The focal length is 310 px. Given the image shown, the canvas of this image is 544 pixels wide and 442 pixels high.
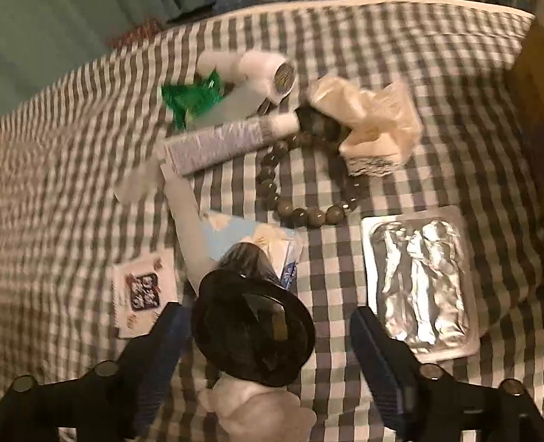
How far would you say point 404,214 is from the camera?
19.8 cm

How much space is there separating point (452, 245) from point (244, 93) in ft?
0.664

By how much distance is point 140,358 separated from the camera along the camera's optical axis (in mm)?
77

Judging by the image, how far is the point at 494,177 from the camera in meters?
0.189

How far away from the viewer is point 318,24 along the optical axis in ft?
0.928

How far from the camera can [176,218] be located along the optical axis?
22.7cm

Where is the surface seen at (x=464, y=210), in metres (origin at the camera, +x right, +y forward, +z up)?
(0.136, 0.187, 0.008)

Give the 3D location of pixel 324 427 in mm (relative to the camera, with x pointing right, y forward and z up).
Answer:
(33, 159, -129)

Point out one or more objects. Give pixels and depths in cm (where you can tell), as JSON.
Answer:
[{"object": "blister pack", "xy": [420, 283], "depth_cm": 17.7}, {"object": "black disc", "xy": [253, 328]}]

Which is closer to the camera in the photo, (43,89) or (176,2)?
(43,89)

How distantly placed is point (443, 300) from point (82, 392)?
192mm

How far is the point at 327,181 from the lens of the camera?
0.225 metres

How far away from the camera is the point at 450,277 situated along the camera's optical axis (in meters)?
0.173

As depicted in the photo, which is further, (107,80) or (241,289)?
(107,80)

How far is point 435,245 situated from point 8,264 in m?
0.470

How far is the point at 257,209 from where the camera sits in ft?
0.756

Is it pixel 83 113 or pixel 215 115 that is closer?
pixel 215 115

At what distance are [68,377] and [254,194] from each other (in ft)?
0.798
